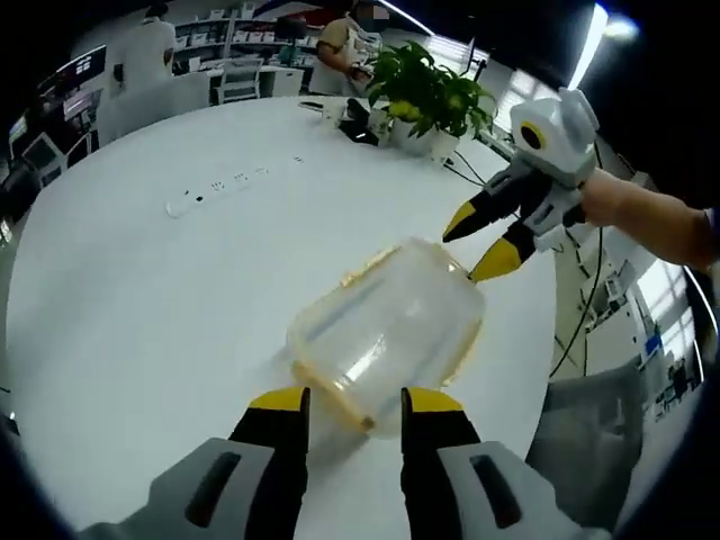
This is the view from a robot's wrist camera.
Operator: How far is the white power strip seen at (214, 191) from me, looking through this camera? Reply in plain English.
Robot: From the lens, the white power strip seen at (214, 191) is about 30.2 cm away.
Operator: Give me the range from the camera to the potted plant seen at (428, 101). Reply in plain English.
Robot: The potted plant seen at (428, 101) has a depth from the camera of 44.7 cm.
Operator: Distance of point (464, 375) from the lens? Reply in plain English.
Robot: Measured from the camera, point (464, 375) is 24.0 cm away.
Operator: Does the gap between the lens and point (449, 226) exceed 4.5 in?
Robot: yep
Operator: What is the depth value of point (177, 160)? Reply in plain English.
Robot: Point (177, 160) has a depth from the camera of 33.1 cm.
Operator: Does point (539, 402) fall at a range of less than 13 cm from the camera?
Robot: nope
